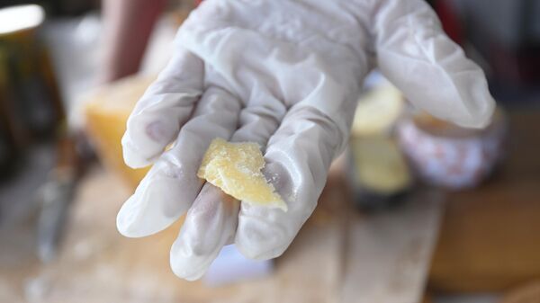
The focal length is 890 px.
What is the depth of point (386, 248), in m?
0.982
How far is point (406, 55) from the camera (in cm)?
64.4
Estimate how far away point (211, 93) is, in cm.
65.6
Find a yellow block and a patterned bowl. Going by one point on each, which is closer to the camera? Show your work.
Yellow block: at (114, 123), depth: about 93.4 cm
Patterned bowl: at (452, 150), depth: about 103.8 cm
Compare the depths: 93.4 < 103.8
Closer: yellow block
